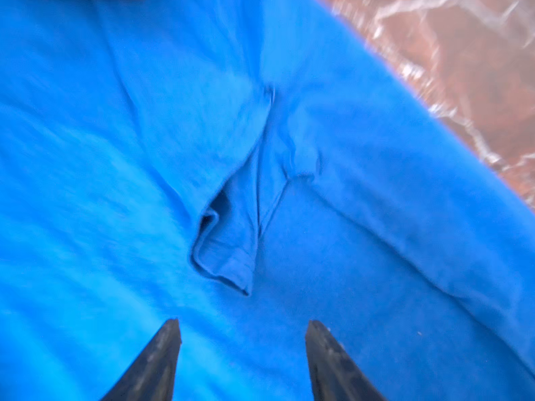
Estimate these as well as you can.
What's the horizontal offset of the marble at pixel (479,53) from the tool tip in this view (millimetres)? right 209
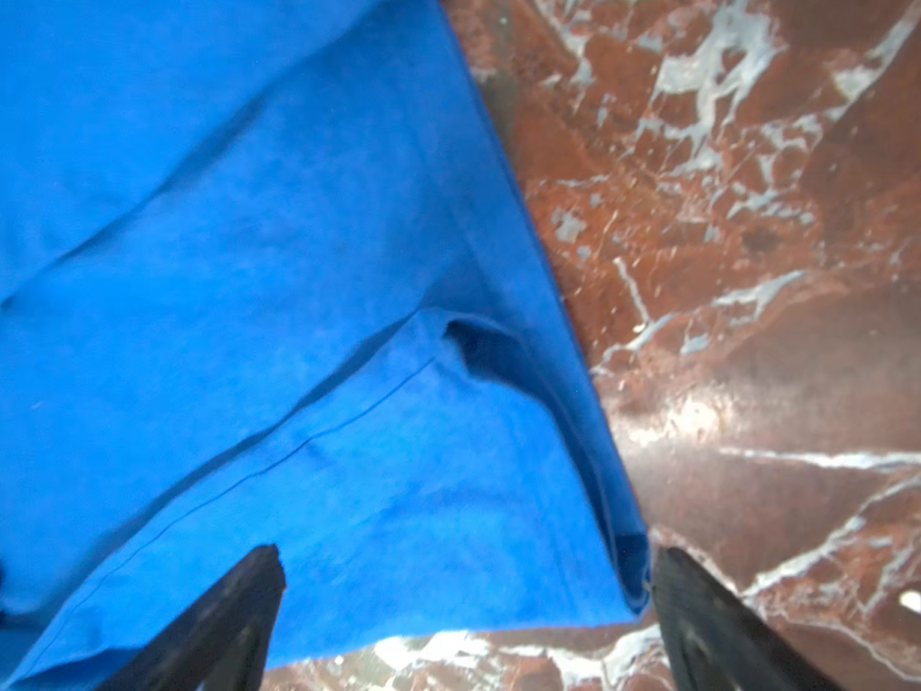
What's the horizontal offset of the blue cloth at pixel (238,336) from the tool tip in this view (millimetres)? left 79
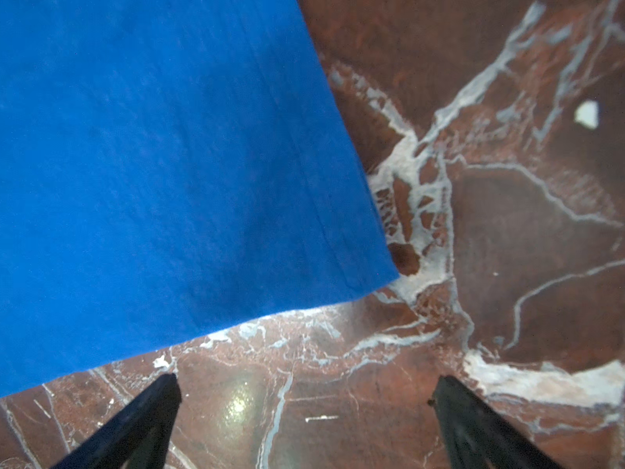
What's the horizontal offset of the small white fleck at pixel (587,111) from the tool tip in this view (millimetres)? right 84
